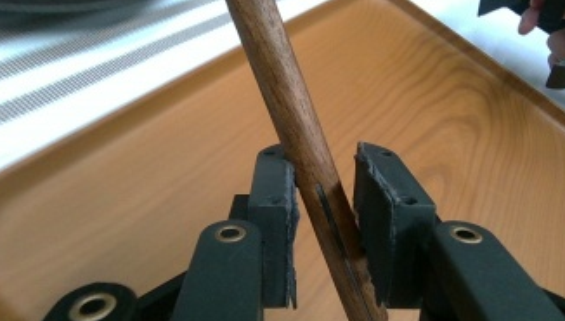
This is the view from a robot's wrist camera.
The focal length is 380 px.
What is the distance between the camera and the handle at x=288, y=106, in inches? -> 3.5
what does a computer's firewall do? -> filters network traffic
Which one's nearer, the spot at pixel x=532, y=144 or the spot at pixel x=134, y=7? -> spot at pixel x=134, y=7
Which one is farther, camera-wise: the spot at pixel x=453, y=51 or the spot at pixel x=482, y=313? -> spot at pixel x=453, y=51
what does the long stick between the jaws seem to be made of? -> it looks like it's made of brown wood.
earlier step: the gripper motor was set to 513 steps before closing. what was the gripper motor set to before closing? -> it was set to 513 steps.
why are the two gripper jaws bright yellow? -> they're not yellow, they're dark
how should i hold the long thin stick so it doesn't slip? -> close the jaws evenly on both sides of it and keep a steady, gentle grip.
